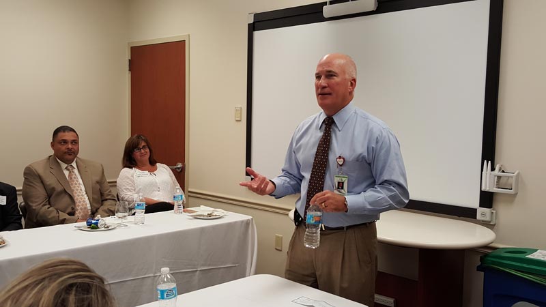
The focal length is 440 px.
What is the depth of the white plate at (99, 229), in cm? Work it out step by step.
Edges: (75, 228), (117, 227)
Real size ~ 26.1 cm
Size in the image = sqrt((117 - 75)**2 + (228 - 227)**2) = 42 px
Distance = focal length * real size / size in the image = 440 * 26.1 / 42 = 273.4 cm
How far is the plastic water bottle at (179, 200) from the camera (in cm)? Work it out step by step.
Edges: (178, 186), (178, 214)
Real size ~ 21.2 cm
Size in the image = 214 - 186 = 28 px
Distance = focal length * real size / size in the image = 440 * 21.2 / 28 = 333.1 cm
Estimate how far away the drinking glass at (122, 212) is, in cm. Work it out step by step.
Edges: (122, 201), (122, 226)
Real size ~ 17.8 cm
Size in the image = 226 - 201 = 25 px
Distance = focal length * real size / size in the image = 440 * 17.8 / 25 = 313.3 cm
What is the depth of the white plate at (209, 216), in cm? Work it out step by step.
Edges: (189, 216), (225, 214)
Real size ~ 26.5 cm
Size in the image = sqrt((225 - 189)**2 + (216 - 214)**2) = 36 px
Distance = focal length * real size / size in the image = 440 * 26.5 / 36 = 323.9 cm
